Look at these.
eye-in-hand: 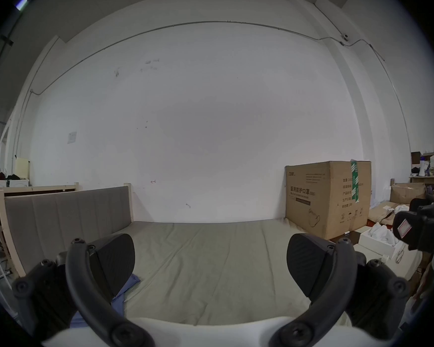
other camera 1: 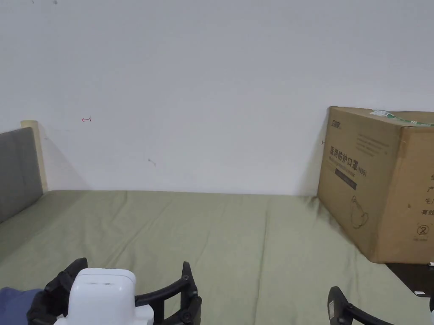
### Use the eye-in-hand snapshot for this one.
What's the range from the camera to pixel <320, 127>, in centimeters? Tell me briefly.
About 126 cm from the camera.

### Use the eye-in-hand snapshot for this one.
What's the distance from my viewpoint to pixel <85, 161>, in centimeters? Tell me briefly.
122 cm from the camera.

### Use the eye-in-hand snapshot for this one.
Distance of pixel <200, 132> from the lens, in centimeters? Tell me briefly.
Close to 126 cm.

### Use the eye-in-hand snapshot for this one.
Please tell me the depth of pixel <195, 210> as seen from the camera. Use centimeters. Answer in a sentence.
Its depth is about 124 cm.

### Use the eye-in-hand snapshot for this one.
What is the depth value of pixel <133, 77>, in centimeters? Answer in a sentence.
The depth is 124 cm.

